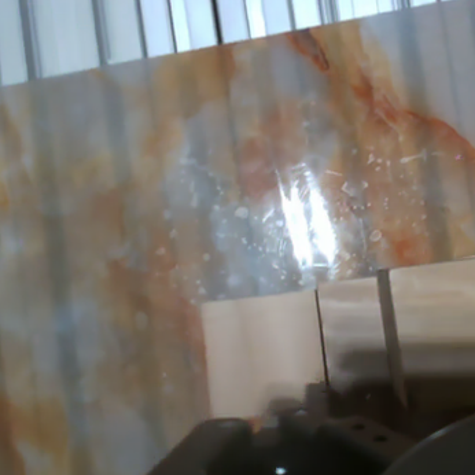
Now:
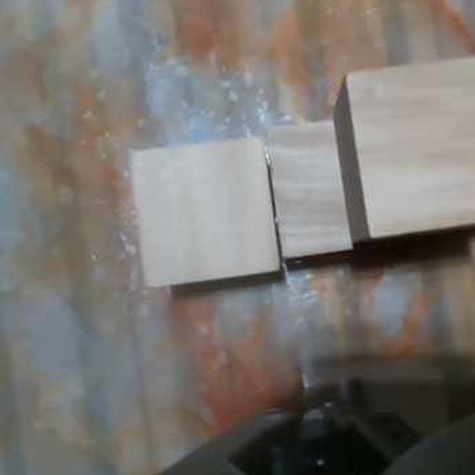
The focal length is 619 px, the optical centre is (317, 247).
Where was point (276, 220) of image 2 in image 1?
[325, 360]
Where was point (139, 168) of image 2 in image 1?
[209, 316]
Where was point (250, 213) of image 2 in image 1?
[303, 358]
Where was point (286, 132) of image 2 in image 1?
[335, 287]
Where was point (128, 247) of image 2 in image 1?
[195, 368]
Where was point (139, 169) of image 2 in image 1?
[209, 317]
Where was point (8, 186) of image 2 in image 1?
[92, 312]
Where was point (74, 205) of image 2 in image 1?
[148, 329]
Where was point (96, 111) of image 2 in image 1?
[168, 248]
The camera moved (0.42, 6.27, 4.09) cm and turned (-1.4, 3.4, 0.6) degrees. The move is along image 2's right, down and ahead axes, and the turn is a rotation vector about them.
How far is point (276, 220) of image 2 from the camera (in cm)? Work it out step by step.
Same point in image 1: (325, 360)
Lens distortion: small
Corrected for the turn = (325, 360) rotated by (1.4, -3.4, -0.6) degrees = (289, 345)
Shift in y = 345 - 220 = 125 px
Pixels from centre = 345 - 247 = 98 px
Depth = (focal length * move down - pixels from centre * move ahead) / shift = (619 * 6.27 - 98 * 4.09) / 125 = (3881.13 - 400.82) / 125 = 3480.31 / 125 = 27.8 cm
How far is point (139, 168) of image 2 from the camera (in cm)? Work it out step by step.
Same point in image 1: (209, 316)
Lens distortion: small
Corrected for the turn = (209, 316) rotated by (1.4, -3.4, -0.6) degrees = (172, 303)
Shift in y = 303 - 168 = 135 px
Pixels from centre = 303 - 247 = 56 px
Depth = (focal length * move down - pixels from centre * move ahead) / shift = (619 * 6.27 - 56 * 4.09) / 135 = (3881.13 - 229.04) / 135 = 3652.09 / 135 = 27.1 cm
